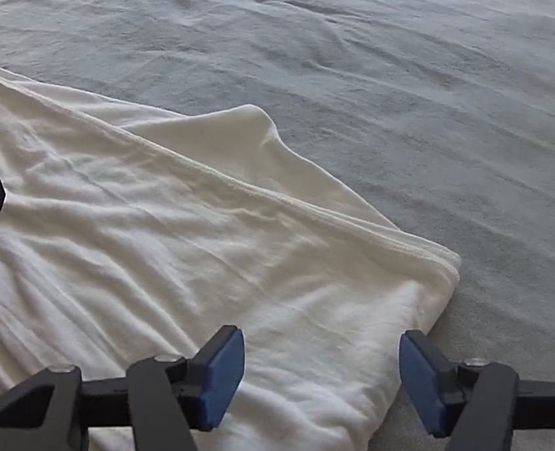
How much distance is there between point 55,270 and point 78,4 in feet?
1.112

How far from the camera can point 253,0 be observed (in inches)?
17.87

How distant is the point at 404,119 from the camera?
0.321 metres

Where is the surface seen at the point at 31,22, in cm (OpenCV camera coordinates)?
(-23.1, -18.5, 38.5)

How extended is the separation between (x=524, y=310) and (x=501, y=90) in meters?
0.237

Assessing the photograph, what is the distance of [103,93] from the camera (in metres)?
0.303

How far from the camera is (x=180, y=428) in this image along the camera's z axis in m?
0.069

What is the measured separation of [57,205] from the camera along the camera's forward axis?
8.49 inches

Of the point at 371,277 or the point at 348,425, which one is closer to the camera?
the point at 348,425

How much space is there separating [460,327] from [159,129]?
18.3cm

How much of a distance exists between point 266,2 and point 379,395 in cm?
40.8

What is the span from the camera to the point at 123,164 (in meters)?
0.242

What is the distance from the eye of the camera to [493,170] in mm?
291

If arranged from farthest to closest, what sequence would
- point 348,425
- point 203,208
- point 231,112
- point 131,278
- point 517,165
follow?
point 517,165
point 231,112
point 203,208
point 131,278
point 348,425

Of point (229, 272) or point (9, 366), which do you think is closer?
point (9, 366)

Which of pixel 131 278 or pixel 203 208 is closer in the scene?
pixel 131 278

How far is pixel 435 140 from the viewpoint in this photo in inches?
12.02

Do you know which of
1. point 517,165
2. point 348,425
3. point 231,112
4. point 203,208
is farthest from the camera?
point 517,165

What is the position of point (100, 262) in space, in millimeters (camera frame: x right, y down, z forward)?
(-75, 15, 199)

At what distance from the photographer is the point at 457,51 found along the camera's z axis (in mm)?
413

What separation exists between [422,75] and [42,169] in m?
0.293

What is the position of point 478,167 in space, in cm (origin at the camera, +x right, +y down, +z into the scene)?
(12.7, -3.7, 29.1)

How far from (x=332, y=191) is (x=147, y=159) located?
0.095m
